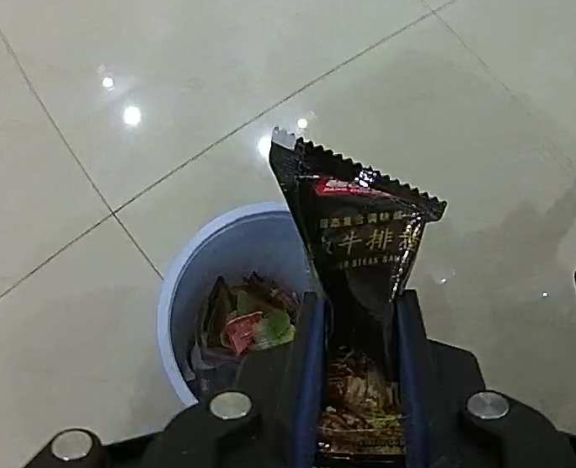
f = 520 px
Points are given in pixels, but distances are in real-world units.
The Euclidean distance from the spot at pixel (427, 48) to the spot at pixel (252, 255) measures 63.2 centimeters.
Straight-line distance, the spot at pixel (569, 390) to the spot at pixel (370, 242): 88.0 centimeters.
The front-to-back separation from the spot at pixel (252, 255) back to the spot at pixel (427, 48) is 38.2 centimeters.
